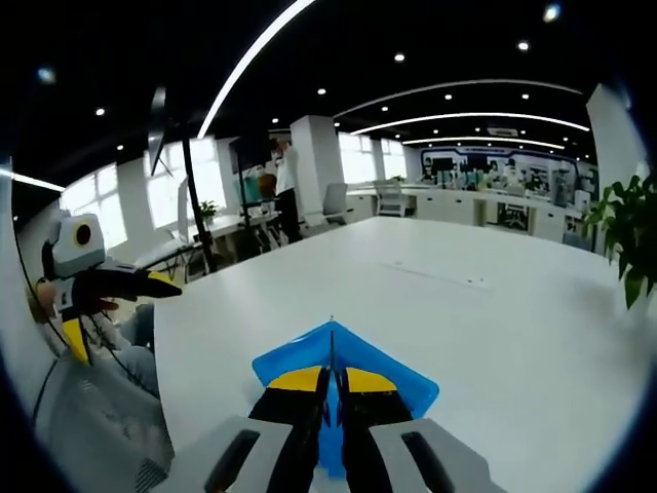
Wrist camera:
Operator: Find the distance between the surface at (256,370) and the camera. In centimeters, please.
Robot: approximately 20.8 cm
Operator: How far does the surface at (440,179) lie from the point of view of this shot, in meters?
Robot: approximately 4.151 m
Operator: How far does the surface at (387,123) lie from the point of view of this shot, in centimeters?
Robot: approximately 416.7 cm
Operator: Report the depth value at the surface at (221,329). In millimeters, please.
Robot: approximately 369 mm
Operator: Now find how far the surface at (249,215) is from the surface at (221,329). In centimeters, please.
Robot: approximately 200.4 cm
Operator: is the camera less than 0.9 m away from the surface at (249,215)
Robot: no
